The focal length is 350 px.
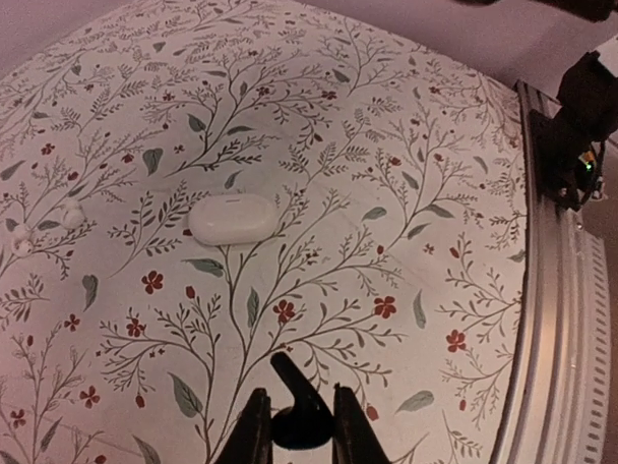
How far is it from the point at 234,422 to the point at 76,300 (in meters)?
0.140

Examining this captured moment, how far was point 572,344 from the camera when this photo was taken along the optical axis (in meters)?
0.248

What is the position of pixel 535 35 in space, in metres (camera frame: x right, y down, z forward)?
(0.410, -0.351, 0.464)

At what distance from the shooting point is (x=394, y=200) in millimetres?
304

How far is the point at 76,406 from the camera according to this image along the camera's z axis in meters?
0.170

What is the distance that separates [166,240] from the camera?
0.247 metres

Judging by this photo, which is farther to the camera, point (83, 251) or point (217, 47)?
point (217, 47)

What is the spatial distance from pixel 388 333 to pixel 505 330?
10.8 centimetres

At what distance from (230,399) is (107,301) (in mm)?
110

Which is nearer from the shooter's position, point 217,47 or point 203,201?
point 203,201

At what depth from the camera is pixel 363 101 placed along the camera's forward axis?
0.382 m

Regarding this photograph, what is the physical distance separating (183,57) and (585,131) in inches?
20.04

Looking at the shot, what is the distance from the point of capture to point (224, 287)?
23.6 cm

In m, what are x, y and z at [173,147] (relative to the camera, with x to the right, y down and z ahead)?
(-0.126, -0.079, 0.299)

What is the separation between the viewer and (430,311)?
0.250 m

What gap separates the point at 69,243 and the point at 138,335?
0.326 ft

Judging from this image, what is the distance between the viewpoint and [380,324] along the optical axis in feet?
0.782

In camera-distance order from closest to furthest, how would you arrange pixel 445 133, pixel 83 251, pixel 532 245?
pixel 83 251
pixel 532 245
pixel 445 133

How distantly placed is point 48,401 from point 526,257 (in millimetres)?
415

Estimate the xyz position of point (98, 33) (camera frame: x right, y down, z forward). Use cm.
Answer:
(-32.8, -31.0, 41.1)

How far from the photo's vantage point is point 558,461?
0.616ft

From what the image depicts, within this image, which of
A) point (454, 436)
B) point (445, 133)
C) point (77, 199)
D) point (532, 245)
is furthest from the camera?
point (445, 133)
